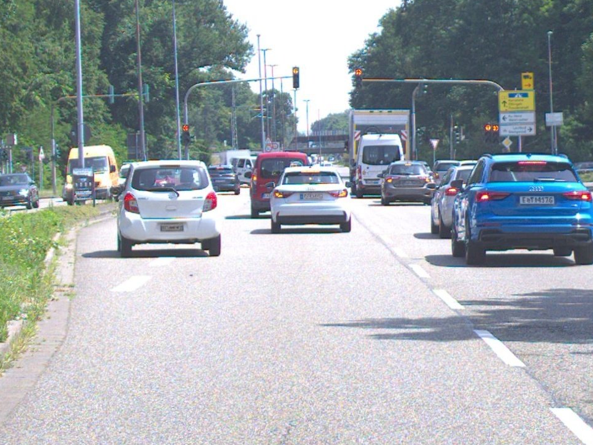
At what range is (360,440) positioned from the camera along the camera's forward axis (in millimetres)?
11361

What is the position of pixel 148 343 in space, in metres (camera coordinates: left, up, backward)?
(1.19, -0.97, -17.12)

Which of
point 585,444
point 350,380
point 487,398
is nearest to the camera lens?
point 585,444

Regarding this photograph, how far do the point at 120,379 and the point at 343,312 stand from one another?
633 centimetres

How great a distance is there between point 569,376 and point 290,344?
313 centimetres

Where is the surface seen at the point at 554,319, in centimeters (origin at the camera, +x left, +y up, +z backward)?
(-247, -92, -2018)

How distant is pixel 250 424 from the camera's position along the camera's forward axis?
12035 millimetres

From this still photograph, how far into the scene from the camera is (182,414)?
12419 mm

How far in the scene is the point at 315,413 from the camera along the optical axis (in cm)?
1251

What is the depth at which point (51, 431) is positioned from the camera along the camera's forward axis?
11721mm

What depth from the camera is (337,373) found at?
14933 millimetres

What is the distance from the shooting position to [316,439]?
1138 centimetres

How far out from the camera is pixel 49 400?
1313cm

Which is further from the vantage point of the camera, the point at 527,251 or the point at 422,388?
the point at 527,251

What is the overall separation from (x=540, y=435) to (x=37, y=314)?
7.33m

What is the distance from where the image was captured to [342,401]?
1310cm

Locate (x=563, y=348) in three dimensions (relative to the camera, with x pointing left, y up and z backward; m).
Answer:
(-2.13, -1.00, -16.91)

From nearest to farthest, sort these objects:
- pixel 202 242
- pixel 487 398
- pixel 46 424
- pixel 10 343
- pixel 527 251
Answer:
pixel 46 424 → pixel 487 398 → pixel 10 343 → pixel 527 251 → pixel 202 242

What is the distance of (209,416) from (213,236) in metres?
20.2

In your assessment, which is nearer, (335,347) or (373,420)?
(373,420)

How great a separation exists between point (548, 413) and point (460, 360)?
3.26m

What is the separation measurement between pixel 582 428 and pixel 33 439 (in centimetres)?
303

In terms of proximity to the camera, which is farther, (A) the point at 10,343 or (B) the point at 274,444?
(A) the point at 10,343
